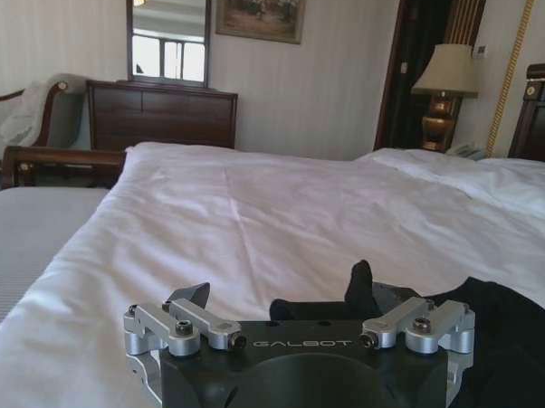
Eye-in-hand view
Question: Between the point at [502, 160] and the point at [68, 179], how much farther out is the latter? Report lengths in metres.
Answer: 1.29 m more distance.

Question: Is the point at [281, 233] at less than 0.89 m from the camera? (yes/no)
Answer: Yes.

Question: I want to know how far the point at [406, 143] is from the camera. Report lengths in metres.
Answer: Approximately 3.66 m.

Question: What is the direct line distance between the point at [68, 179] and the point at [334, 298]? Report lengths in metres.
Answer: They're about 3.23 m apart.

Question: In terms of distance from the camera, does the point at [442, 191] exceed the point at [96, 3]? (yes/no)
Answer: No.

